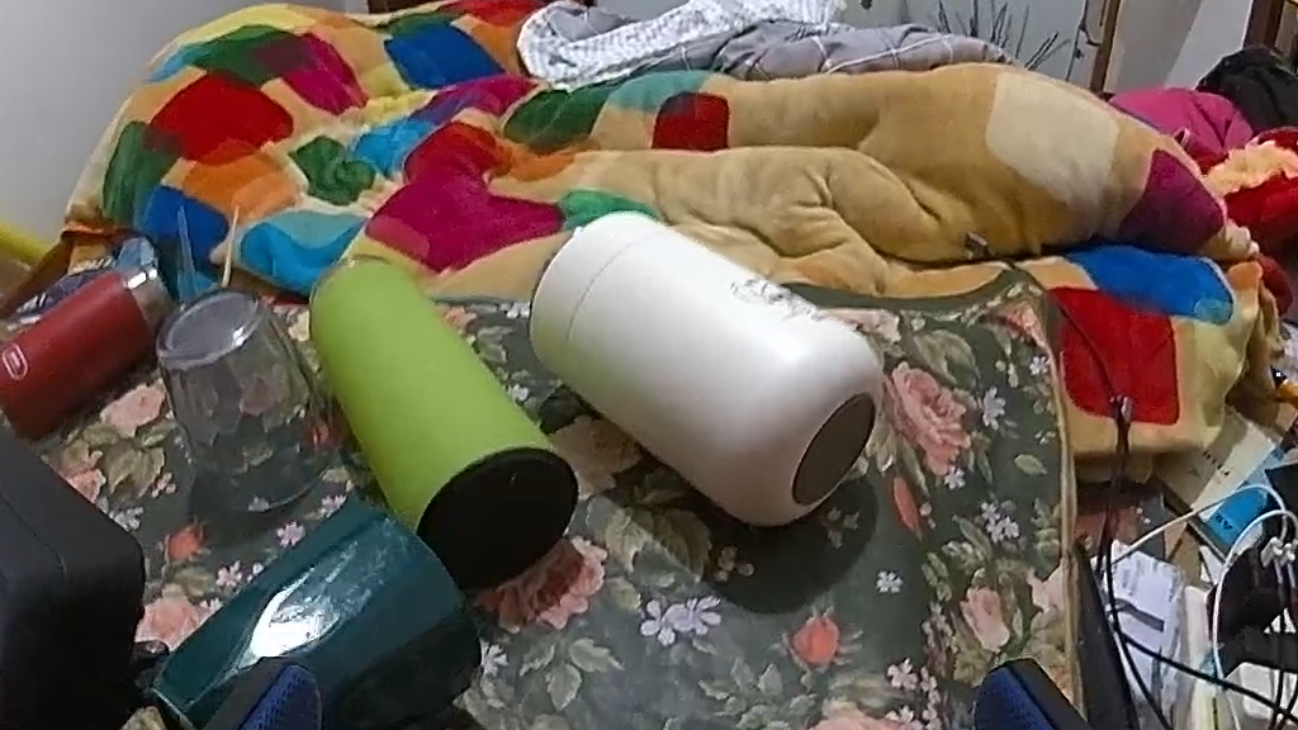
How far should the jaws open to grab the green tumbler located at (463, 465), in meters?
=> 0.059 meters
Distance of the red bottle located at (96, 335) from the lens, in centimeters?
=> 37.8 centimeters
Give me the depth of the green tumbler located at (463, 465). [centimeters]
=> 25.9 centimeters
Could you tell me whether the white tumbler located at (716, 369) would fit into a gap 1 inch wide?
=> no
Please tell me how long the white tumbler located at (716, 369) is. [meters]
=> 0.146 meters
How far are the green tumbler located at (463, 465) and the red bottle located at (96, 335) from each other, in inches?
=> 11.6 inches
